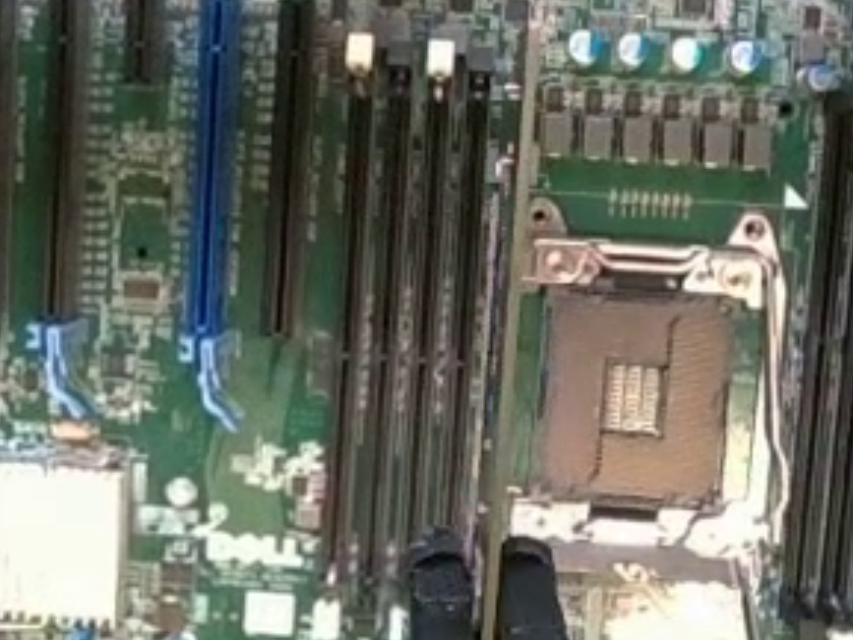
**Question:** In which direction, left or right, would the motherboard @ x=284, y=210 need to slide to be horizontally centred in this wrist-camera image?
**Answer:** Right

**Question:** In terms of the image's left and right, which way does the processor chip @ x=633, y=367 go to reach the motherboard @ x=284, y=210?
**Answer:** Left

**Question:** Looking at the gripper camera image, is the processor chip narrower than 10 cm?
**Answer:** Yes

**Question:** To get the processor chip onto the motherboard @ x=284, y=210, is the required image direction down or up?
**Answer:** Up

